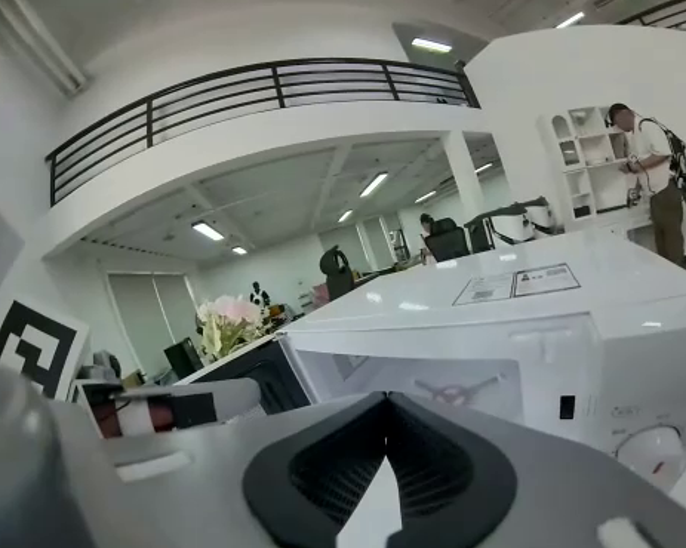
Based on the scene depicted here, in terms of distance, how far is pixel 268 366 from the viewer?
11.67 inches

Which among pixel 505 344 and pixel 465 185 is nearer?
pixel 505 344

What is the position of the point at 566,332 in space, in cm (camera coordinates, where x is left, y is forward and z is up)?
(-12.0, 8.1, -3.1)

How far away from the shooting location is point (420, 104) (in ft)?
7.110

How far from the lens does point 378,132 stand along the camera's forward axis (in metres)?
2.111

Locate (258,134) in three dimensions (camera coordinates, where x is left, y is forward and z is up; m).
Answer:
(0.816, 1.907, 1.272)

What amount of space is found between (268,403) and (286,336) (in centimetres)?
10.1

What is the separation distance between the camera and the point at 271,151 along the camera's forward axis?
200.2cm

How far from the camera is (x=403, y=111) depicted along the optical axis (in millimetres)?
2139

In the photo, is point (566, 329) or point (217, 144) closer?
point (566, 329)

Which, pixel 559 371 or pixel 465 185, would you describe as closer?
pixel 559 371

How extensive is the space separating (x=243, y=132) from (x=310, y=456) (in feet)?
8.029

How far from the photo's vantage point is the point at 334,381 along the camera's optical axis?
0.343 m

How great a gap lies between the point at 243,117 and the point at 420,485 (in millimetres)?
2565

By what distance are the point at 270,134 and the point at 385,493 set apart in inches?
96.26

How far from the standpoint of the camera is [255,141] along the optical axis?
6.263ft

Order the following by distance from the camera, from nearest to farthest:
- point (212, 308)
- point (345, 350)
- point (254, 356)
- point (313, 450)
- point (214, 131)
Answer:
1. point (313, 450)
2. point (345, 350)
3. point (254, 356)
4. point (212, 308)
5. point (214, 131)

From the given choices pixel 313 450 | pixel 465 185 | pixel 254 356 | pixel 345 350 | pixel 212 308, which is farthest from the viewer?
pixel 465 185

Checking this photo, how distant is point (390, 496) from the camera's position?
220mm

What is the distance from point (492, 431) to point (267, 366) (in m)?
0.294

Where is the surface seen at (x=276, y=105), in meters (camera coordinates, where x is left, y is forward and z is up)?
(0.751, 2.052, 1.709)

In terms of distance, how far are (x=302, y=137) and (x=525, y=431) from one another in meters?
2.399

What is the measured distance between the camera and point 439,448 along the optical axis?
63mm
